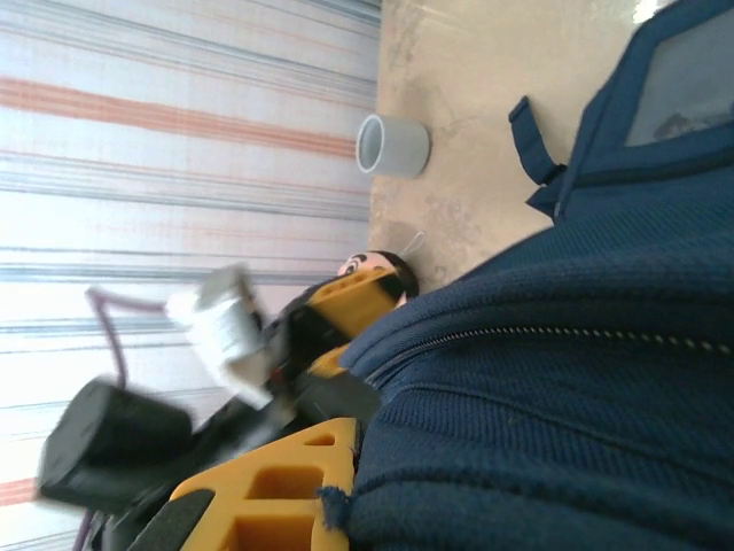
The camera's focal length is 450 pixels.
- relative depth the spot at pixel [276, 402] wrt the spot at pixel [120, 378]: -392 mm
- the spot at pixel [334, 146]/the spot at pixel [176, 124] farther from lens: The spot at pixel [334, 146]
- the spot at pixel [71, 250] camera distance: 599 mm
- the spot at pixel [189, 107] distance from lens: 647 mm
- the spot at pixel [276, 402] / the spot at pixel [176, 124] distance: 528 mm
